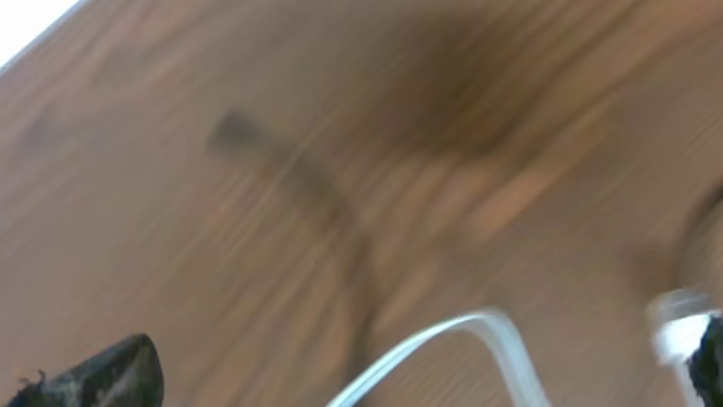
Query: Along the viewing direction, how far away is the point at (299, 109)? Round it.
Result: Approx. 0.35m.
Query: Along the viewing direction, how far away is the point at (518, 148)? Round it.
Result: Approx. 0.29m.
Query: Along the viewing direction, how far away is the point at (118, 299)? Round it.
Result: Approx. 0.35m.
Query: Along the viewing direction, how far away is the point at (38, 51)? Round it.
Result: Approx. 0.43m.
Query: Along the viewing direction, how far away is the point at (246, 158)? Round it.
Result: Approx. 0.35m.
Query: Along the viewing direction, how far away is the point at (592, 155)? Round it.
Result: Approx. 0.28m.
